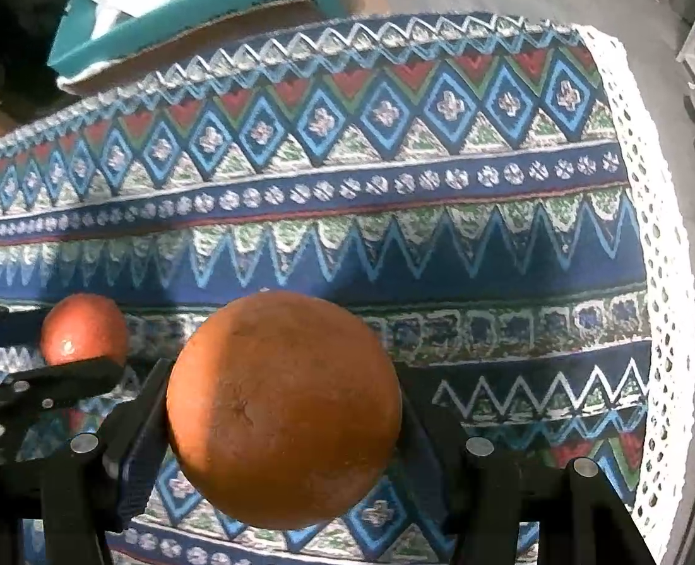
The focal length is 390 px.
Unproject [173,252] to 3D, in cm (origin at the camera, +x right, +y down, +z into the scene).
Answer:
(-10.3, -1.8, 21.5)

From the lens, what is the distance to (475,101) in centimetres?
18.9

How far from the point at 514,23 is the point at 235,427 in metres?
0.245

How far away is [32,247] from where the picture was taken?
0.234 m

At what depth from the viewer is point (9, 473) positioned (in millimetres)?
53

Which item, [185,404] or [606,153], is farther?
[606,153]

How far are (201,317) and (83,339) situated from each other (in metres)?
0.072

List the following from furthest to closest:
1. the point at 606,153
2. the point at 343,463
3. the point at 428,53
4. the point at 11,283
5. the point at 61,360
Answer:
the point at 11,283 → the point at 428,53 → the point at 606,153 → the point at 61,360 → the point at 343,463

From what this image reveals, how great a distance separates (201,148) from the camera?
221mm

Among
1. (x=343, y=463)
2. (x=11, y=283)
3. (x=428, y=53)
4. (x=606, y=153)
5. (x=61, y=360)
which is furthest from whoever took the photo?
(x=11, y=283)

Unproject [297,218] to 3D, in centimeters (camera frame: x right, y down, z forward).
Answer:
(-2.7, -3.4, 20.6)

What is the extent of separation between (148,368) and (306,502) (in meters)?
0.164

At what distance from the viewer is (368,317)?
189 millimetres

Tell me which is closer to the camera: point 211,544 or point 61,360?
point 61,360

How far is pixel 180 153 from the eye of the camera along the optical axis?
0.730 feet

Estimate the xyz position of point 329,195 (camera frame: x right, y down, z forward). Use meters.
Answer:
(-0.009, -0.046, 0.205)

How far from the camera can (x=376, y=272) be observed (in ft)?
0.634

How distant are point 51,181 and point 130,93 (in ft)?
0.336

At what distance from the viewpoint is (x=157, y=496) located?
0.179 m

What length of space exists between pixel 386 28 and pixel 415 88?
46 millimetres

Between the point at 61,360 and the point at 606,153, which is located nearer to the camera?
the point at 61,360

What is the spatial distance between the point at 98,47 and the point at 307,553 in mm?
499

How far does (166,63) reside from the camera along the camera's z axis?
1.196ft
